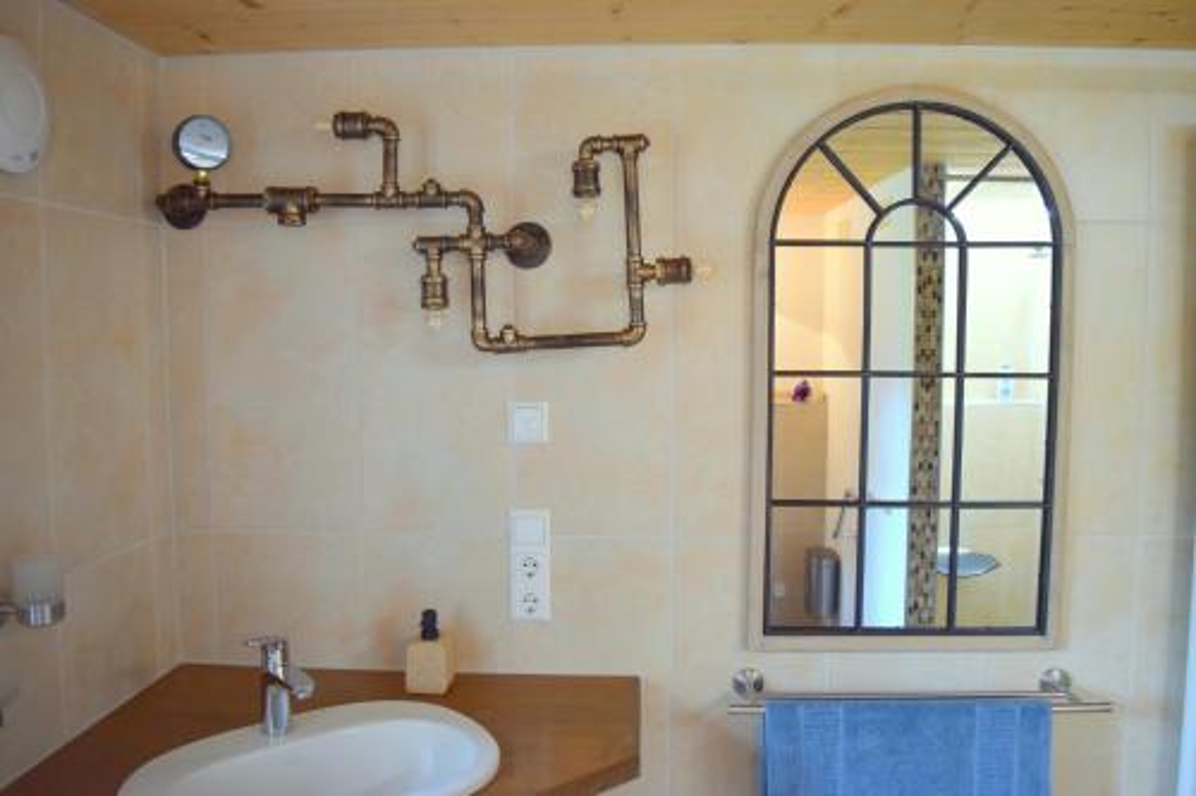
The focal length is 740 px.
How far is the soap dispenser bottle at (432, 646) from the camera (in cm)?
140.1
